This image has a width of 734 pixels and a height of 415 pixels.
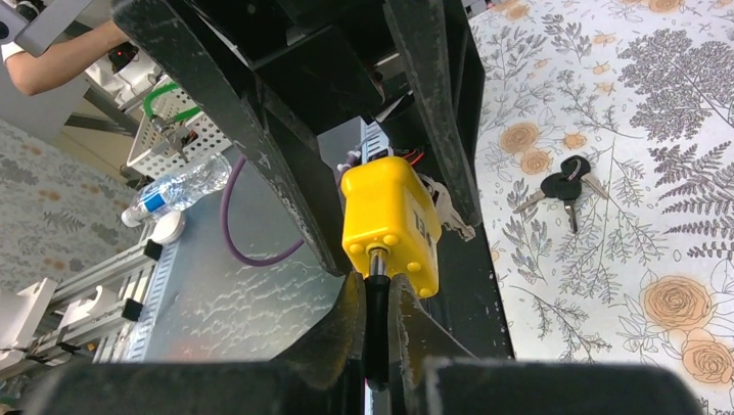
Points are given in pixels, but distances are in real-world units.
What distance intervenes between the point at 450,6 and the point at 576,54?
0.371m

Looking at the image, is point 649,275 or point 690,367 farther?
point 649,275

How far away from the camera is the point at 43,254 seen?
5.947 ft

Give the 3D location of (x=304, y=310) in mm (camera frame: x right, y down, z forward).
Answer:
(-66, 109, 465)

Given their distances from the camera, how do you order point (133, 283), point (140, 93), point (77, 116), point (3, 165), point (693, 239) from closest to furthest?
point (693, 239) < point (133, 283) < point (140, 93) < point (3, 165) < point (77, 116)

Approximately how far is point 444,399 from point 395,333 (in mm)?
61

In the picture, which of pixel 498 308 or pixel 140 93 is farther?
pixel 140 93

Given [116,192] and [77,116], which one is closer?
[116,192]

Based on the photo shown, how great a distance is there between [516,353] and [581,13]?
15.67 inches

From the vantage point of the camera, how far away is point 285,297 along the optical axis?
0.491 meters

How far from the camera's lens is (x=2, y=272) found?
5.482ft

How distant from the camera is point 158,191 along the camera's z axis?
71.3 cm

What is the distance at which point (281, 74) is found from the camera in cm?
18.2

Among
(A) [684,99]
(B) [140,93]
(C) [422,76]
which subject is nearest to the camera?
(C) [422,76]

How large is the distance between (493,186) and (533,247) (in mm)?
83

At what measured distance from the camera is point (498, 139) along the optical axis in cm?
45.8

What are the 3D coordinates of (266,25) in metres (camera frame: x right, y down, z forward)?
(-0.039, -0.070, 0.173)

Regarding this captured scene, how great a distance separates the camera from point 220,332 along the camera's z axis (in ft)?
1.703

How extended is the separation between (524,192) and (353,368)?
0.366 metres

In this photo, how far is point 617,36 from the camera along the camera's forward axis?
452 millimetres

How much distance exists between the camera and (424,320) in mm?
98

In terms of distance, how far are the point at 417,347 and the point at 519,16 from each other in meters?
0.579

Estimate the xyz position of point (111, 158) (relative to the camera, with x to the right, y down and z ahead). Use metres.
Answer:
(-1.511, -0.286, 2.670)
